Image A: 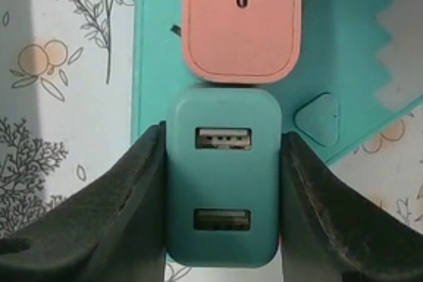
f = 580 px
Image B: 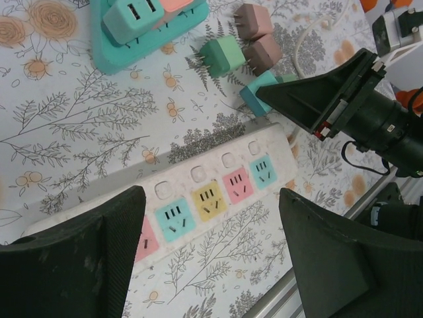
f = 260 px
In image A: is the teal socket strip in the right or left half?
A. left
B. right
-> B.
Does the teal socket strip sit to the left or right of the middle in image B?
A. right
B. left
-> B.
